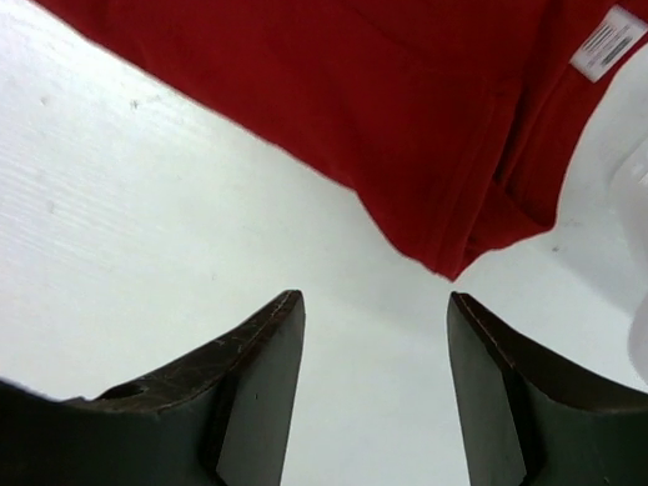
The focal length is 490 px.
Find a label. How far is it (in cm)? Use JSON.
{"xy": [621, 30], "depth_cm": 19.9}
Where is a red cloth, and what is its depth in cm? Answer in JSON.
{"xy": [401, 59], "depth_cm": 20.3}
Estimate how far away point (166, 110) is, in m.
0.21
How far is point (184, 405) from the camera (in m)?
0.06
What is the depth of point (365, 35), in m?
0.20
